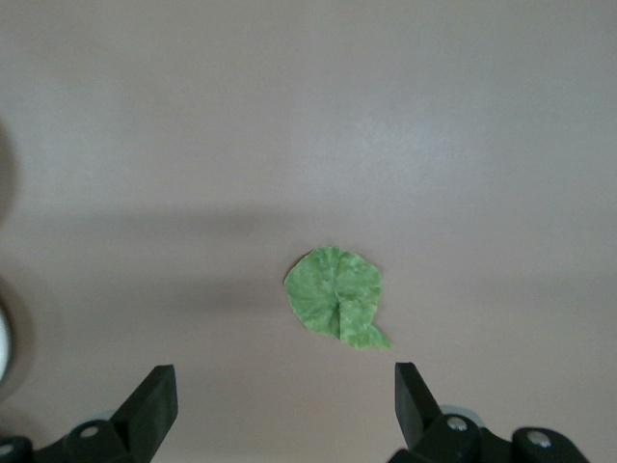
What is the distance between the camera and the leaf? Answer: 17.2 inches
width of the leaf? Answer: 4.3 inches
